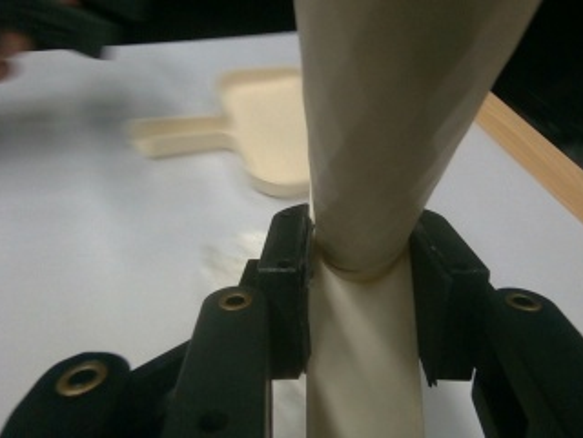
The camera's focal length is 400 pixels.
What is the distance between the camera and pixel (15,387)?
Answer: about 21.9cm
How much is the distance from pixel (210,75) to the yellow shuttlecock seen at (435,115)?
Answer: This image doesn't seem to have a yellow shuttlecock in it.
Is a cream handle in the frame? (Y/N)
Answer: Y
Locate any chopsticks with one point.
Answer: I don't see the chopsticks anywhere in the frame.
